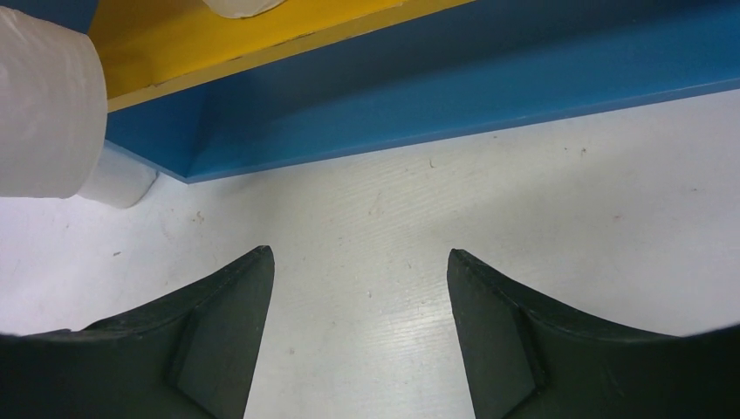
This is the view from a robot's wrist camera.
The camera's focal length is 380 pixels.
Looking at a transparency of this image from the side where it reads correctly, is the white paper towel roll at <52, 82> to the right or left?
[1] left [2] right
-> [1]
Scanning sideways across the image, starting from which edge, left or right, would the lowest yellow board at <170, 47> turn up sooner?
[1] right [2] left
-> [2]
